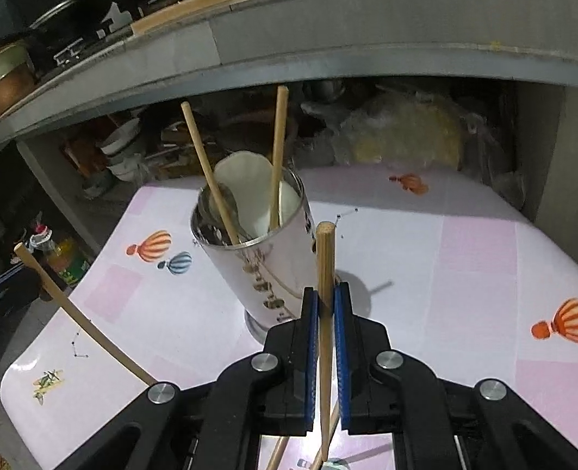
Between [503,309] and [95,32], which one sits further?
[95,32]

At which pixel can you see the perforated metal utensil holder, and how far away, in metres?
(262, 270), 0.263 metres

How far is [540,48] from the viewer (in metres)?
0.192

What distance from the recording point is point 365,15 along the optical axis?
0.242 metres

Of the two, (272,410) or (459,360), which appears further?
(459,360)

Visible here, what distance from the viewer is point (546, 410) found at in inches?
8.36

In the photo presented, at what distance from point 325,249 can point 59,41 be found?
1.016 metres

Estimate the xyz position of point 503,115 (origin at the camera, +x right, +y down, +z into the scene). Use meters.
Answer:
(0.420, -0.234, 0.530)

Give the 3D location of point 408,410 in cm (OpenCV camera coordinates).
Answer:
(2.5, 3.8, 6.2)

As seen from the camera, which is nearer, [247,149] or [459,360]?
[459,360]

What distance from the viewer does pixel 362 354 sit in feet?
0.275

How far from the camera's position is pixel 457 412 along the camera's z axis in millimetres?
62

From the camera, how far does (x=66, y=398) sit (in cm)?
35.6

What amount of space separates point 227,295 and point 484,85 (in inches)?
25.11

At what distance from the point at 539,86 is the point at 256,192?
411 millimetres

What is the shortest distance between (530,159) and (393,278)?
29.9cm

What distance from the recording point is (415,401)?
0.210ft

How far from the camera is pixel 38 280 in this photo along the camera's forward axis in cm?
14.1
